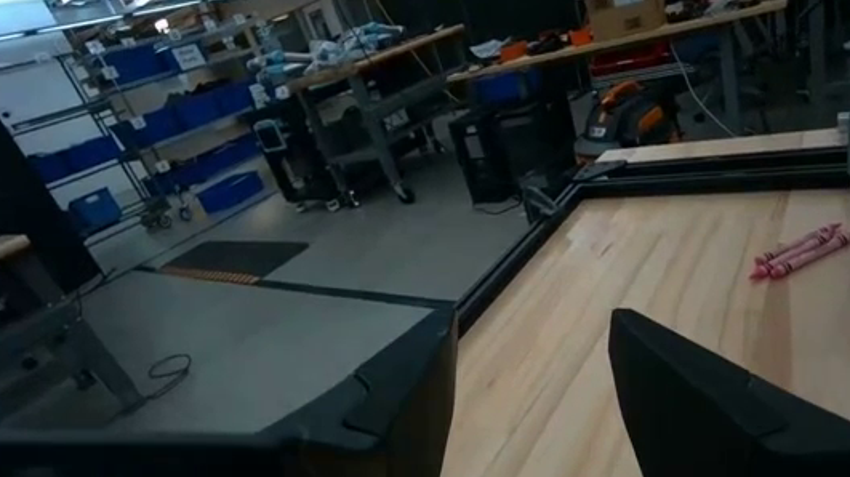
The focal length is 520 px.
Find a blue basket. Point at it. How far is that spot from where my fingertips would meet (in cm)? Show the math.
Where the fingertips would meet: pixel (539, 335), depth ≈ 11.0 cm
Blue basket: pixel (229, 192), depth ≈ 465.9 cm
Ahead = object depth − fingertip depth = 465.9 − 11.0 = 454.9 cm
Right of the fingertips ≈ -237.3 cm
Down from the fingertips ≈ -48.5 cm
Distance = √(ahead² + right² + down²) = √(454.9² + (-237.3)² + (-48.5)²) = 515.4 cm
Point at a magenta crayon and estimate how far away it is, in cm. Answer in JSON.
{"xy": [788, 247], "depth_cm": 46.1}
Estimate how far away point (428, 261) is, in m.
2.674
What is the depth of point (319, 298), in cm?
265.2
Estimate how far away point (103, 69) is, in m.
4.226
